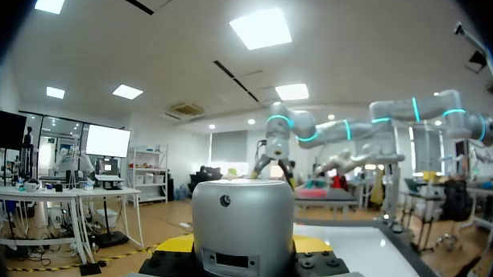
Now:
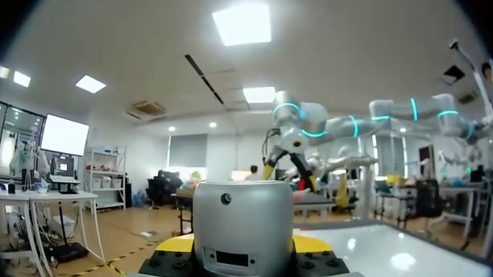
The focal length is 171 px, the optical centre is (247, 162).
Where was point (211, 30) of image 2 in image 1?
[233, 36]
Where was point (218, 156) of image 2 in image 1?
[258, 151]
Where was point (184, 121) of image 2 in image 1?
[223, 119]
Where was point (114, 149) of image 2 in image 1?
[156, 148]
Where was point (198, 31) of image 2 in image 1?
[221, 39]
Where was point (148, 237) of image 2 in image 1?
[186, 228]
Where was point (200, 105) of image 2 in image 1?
[237, 103]
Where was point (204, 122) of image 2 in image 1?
[242, 119]
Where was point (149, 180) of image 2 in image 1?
[191, 176]
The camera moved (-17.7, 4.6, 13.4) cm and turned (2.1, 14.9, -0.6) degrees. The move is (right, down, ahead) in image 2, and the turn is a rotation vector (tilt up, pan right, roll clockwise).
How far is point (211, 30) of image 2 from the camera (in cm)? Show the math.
In image 1: (233, 36)
Lens distortion: too large to triangulate
Estimated depth ≈ 154.9 cm
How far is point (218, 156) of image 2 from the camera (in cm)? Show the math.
In image 1: (258, 151)
Lens distortion: small
Without the rotation = (258, 151) rotated by (-2.1, -14.9, 0.6) degrees = (213, 157)
Disparity in x = 213 − 218 = -5 px, too small to triangulate
Estimated depth ≈ 526.9 cm
